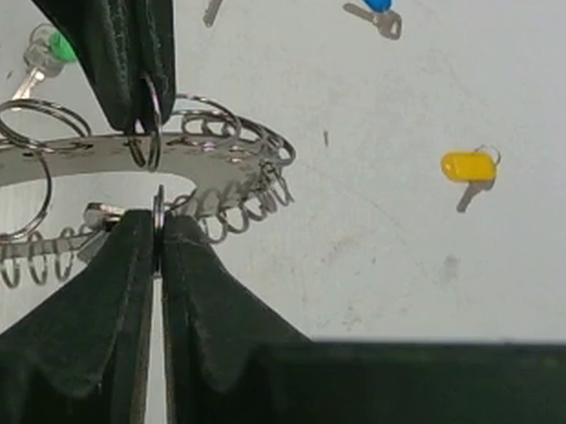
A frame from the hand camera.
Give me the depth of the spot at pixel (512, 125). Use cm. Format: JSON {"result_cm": 61.5}
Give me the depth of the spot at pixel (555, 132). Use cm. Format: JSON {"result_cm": 63.9}
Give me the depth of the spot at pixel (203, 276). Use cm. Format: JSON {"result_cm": 10.6}
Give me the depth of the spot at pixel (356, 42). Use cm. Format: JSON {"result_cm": 55.9}
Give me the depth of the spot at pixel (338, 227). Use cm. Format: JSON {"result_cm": 50.5}
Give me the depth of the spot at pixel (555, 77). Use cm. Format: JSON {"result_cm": 65.9}
